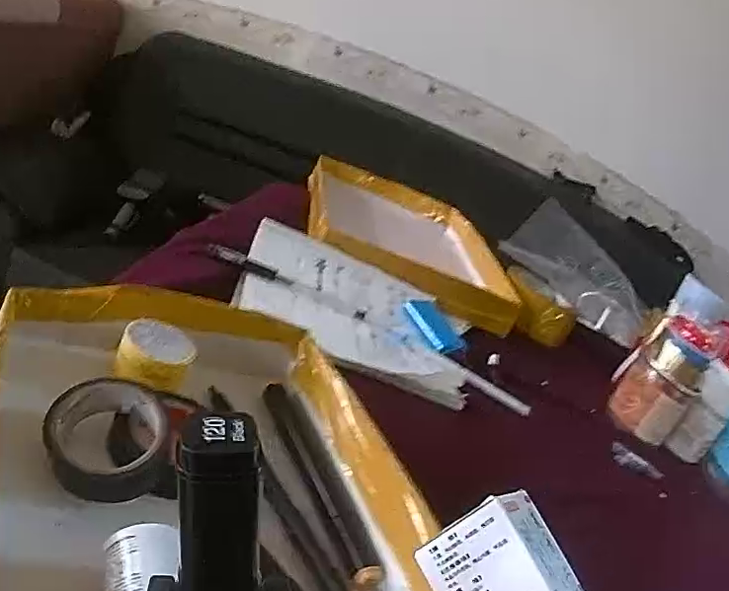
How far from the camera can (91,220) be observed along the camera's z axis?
4.258ft

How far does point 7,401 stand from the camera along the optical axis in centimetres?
24.1

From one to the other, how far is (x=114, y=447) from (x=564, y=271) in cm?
135.0

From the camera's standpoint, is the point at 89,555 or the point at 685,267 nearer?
the point at 89,555

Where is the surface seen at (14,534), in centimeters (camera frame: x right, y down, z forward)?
(-13.2, 8.8, 18.8)

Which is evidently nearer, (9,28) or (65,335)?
(65,335)

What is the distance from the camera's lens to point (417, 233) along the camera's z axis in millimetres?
845

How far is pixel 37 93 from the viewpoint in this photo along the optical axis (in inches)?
53.37

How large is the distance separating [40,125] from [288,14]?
0.803m

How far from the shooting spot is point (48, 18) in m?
1.276

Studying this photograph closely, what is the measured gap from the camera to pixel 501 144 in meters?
1.803

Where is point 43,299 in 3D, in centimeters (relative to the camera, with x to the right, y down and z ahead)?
(-16.6, -0.3, 28.7)

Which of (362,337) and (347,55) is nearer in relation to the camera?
(362,337)

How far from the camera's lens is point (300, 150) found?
1622mm

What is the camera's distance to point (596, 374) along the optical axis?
2.352ft

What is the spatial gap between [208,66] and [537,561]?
1.676 m

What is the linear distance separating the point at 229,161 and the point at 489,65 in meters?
0.832

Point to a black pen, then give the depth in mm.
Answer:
(218, 534), 86 mm
